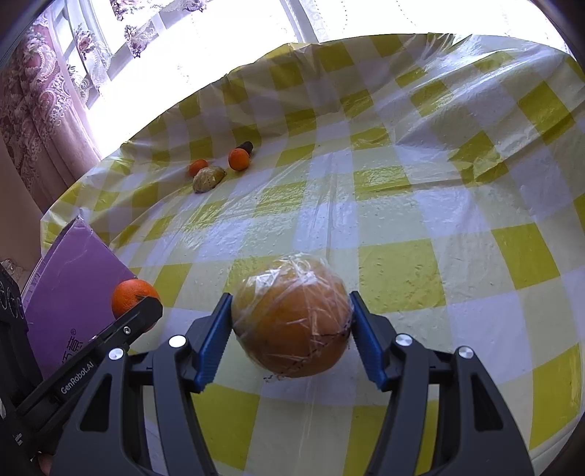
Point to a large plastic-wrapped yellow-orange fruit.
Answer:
(292,316)

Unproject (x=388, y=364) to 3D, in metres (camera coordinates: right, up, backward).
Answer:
(0.034, -0.043, -0.065)

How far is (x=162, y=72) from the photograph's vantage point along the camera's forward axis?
375mm

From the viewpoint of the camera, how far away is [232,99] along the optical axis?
1.245ft

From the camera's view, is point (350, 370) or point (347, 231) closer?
point (350, 370)

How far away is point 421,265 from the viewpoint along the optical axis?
0.14 metres

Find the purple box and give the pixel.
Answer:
[73,297]

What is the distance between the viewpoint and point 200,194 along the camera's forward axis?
35.7 centimetres

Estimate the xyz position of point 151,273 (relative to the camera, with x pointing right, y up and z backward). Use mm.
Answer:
(-179, -41, -247)

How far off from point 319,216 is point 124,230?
41.3 cm

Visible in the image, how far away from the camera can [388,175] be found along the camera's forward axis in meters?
0.21

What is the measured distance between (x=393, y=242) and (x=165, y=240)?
0.958ft

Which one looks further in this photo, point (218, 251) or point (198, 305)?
point (218, 251)

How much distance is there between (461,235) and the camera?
5.36 inches

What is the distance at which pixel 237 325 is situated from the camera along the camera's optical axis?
0.315 feet

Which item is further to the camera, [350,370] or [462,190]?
[462,190]

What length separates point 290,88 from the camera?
0.36 meters

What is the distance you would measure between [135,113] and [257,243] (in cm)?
59.3

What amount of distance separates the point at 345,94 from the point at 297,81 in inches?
3.84
